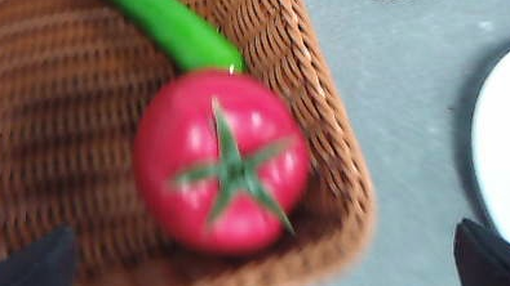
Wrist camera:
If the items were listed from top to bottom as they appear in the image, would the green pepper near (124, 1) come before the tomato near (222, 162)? Yes
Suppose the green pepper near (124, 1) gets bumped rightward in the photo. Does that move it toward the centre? Yes
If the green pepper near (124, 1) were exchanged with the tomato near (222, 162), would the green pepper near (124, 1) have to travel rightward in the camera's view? Yes
